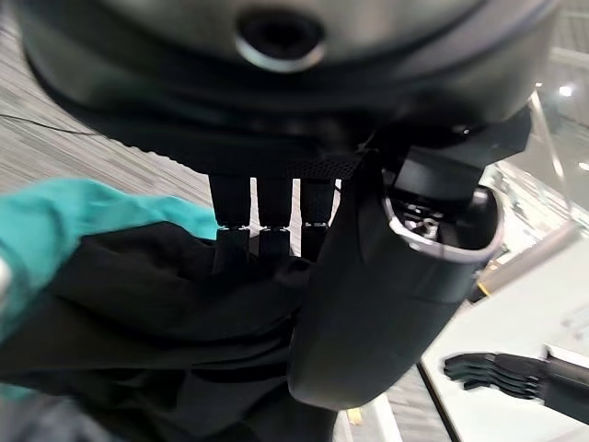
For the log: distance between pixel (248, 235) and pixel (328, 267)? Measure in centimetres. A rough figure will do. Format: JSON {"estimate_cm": 7}
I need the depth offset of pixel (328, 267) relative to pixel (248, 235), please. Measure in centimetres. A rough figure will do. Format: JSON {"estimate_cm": -6}
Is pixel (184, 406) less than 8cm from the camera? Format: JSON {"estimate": false}
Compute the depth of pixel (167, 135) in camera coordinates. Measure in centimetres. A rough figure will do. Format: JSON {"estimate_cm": 7}
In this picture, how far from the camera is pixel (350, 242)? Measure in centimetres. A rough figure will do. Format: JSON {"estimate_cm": 7}
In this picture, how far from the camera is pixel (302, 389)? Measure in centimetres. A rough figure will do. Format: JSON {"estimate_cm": 11}
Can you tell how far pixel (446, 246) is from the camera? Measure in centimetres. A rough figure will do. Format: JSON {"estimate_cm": 7}
